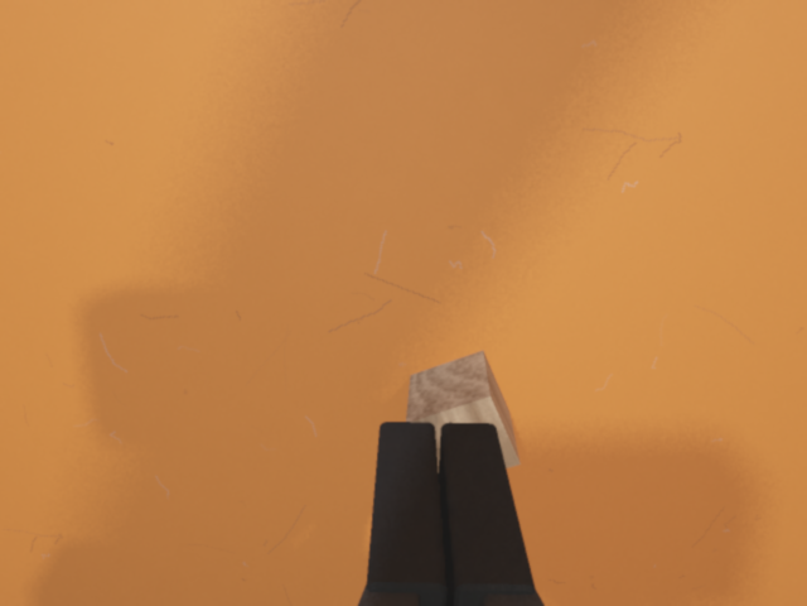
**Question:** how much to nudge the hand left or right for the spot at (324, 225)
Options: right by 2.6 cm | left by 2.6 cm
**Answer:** left by 2.6 cm

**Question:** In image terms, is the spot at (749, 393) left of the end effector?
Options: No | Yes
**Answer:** No

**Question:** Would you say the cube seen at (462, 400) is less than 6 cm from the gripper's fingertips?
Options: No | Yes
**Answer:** Yes

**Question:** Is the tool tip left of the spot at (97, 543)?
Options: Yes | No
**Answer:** No

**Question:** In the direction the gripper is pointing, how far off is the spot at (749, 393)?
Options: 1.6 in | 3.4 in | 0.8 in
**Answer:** 1.6 in

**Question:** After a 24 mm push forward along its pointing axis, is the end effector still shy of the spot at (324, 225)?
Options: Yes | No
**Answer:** Yes

